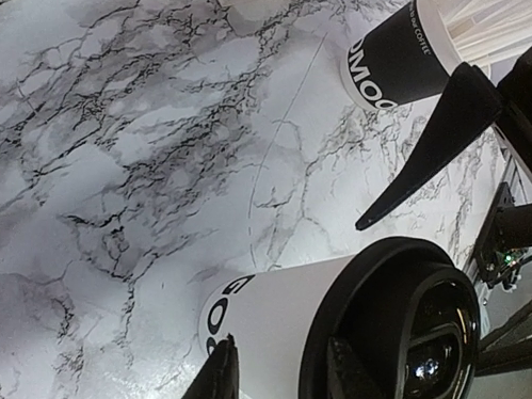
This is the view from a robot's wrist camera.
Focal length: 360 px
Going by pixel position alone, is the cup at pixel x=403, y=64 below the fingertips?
no
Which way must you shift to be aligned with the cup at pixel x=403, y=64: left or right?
right
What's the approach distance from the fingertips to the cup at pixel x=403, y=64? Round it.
20 centimetres
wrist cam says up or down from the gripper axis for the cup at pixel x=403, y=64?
up
